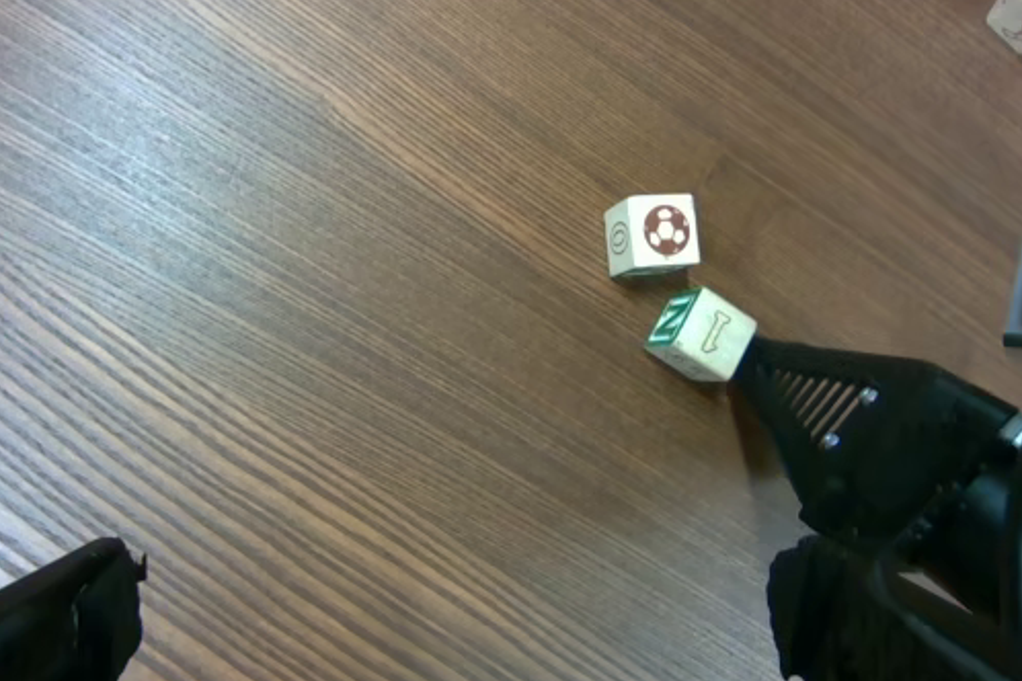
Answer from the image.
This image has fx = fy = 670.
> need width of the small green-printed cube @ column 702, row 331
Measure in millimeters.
The small green-printed cube @ column 702, row 331: about 37 millimeters.
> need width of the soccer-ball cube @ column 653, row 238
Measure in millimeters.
The soccer-ball cube @ column 653, row 238: about 38 millimeters.
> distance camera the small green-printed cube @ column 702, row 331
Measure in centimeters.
It's about 27.9 centimeters away.
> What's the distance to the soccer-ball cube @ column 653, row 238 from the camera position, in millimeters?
Maybe 277 millimeters.
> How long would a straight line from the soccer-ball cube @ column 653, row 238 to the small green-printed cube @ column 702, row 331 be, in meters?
roughly 0.044 meters
